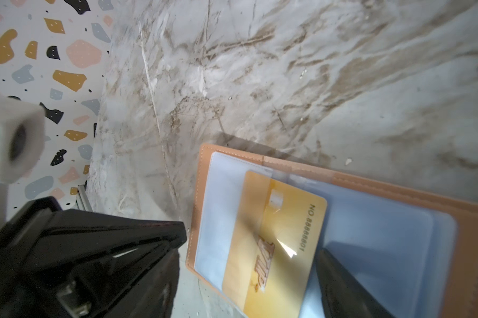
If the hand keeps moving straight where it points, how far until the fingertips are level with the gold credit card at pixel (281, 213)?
19 millimetres.
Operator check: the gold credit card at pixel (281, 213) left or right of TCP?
Right.
